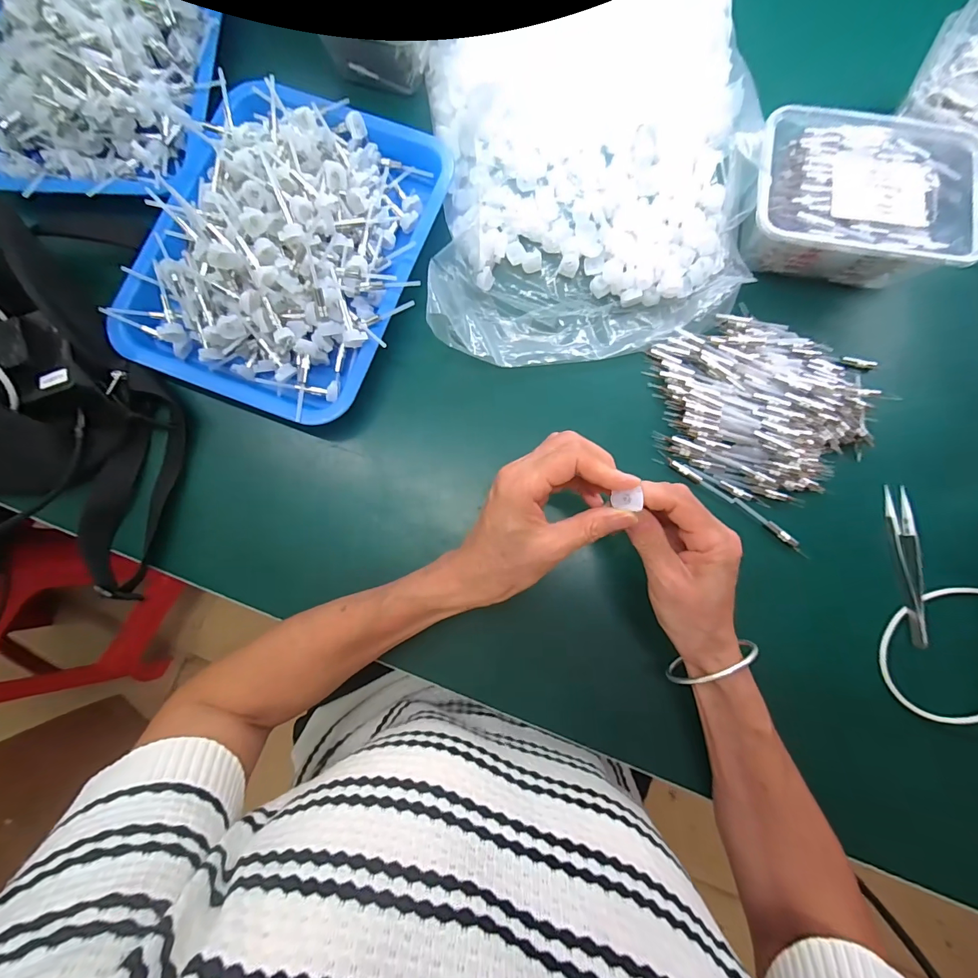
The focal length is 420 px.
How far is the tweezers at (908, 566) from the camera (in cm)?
33.8
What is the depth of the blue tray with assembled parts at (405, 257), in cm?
35.5
